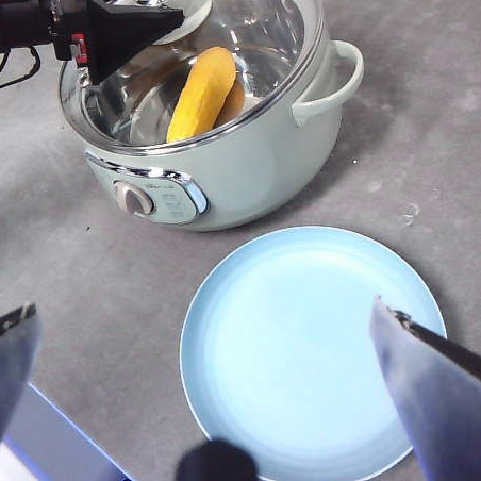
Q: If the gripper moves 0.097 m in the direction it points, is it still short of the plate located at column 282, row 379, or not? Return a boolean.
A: true
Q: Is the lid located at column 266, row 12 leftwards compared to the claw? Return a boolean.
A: false
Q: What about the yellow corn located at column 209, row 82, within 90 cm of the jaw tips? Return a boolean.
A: true
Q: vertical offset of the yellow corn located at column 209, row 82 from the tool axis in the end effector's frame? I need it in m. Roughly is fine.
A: 0.03 m up
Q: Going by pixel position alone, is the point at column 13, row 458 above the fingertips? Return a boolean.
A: false
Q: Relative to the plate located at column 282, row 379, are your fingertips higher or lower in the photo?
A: higher
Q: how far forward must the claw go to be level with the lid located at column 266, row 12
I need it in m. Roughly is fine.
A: roughly 0.38 m
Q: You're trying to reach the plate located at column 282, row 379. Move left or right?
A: right
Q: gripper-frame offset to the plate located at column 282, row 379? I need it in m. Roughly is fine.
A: 0.06 m right, 0.18 m down, 0.19 m forward
